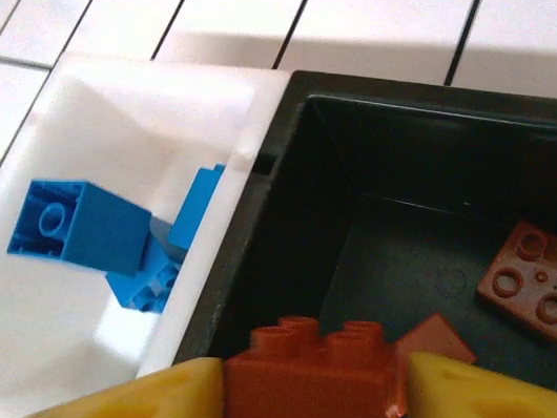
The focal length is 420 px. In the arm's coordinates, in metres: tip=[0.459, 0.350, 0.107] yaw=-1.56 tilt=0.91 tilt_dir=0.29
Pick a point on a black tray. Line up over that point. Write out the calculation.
Black tray: at (439, 152)
Spot straight below the gripper: (311, 378)
Gap right in the image ≈ 0.035 m
Gap up in the image ≈ 0.068 m
Image right, in the arm's axes = (cos(yaw), sin(yaw)) = (cos(-1.56), sin(-1.56)) = (0.011, -1.000)
Image up, in the arm's axes = (-sin(yaw), cos(yaw)) = (1.000, 0.011)
Move = gap right × image right + gap up × image up = 0.035 × (0.011, -1.000) + 0.068 × (1.000, 0.011) = (0.068, -0.034) m
Target = tip + move = (0.459, 0.350) + (0.068, -0.034) = (0.527, 0.316) m
Length of the move = √(0.068² + (-0.034)²) = 0.076 m
Already lined up (within 0.02 m)? 0.076 ≥ 0.02, so no
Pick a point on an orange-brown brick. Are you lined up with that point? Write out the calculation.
Orange-brown brick: at (308, 383)
Spot straight below the gripper: (311, 378)
Gap right in the image ≈ 0.004 m
Gap up in the image ≈ -0.001 m
Image right, in the arm's axes = (cos(yaw), sin(yaw)) = (cos(-1.56), sin(-1.56)) = (0.011, -1.000)
Image up, in the arm's axes = (-sin(yaw), cos(yaw)) = (1.000, 0.011)
Move = gap right × image right + gap up × image up = 0.004 × (0.011, -1.000) + (-0.001) × (1.000, 0.011) = (-0.001, -0.004) m
Target = tip + move = (0.459, 0.350) + (-0.001, -0.004) = (0.458, 0.346) m
Length of the move = √((-0.001)² + (-0.004)²) = 0.004 m
Lined up (within 0.02 m)? 0.004 < 0.02, so yes
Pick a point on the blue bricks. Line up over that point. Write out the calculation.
Blue bricks: at (77, 226)
Spot straight below the gripper: (311, 378)
Gap right in the image ≈ -0.097 m
Gap up in the image ≈ 0.058 m
Image right, in the arm's axes = (cos(yaw), sin(yaw)) = (cos(-1.56), sin(-1.56)) = (0.011, -1.000)
Image up, in the arm's axes = (-sin(yaw), cos(yaw)) = (1.000, 0.011)
Move = gap right × image right + gap up × image up = -0.097 × (0.011, -1.000) + 0.058 × (1.000, 0.011) = (0.057, 0.098) m
Target = tip + move = (0.459, 0.350) + (0.057, 0.098) = (0.516, 0.448) m
Length of the move = √(0.057² + 0.098²) = 0.113 m
Already lined up (within 0.02 m)? 0.113 ≥ 0.02, so no
